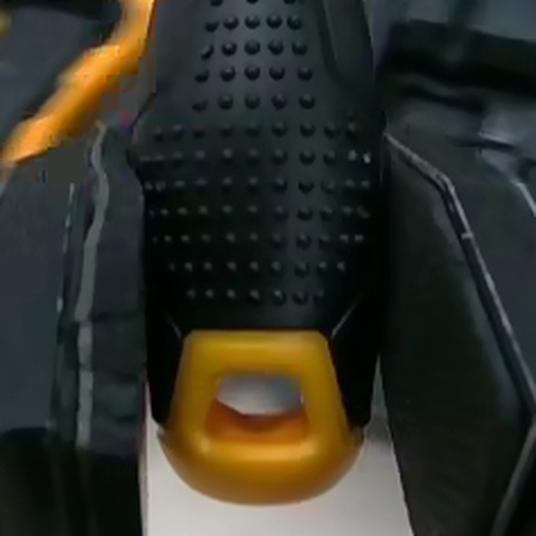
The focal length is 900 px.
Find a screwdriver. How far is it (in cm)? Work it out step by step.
Pixel: (261, 123)
Endpoints: (152, 89), (374, 89)
Span in pixels = 374 − 152 = 222 px
True span ≈ 2.0 cm
Distance from the camera = focal length × true span ÷ span in pixels = 900 × 2.0 ÷ 222 = 8.1 cm
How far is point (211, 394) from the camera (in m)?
0.078
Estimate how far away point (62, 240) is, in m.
0.069
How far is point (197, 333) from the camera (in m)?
0.078
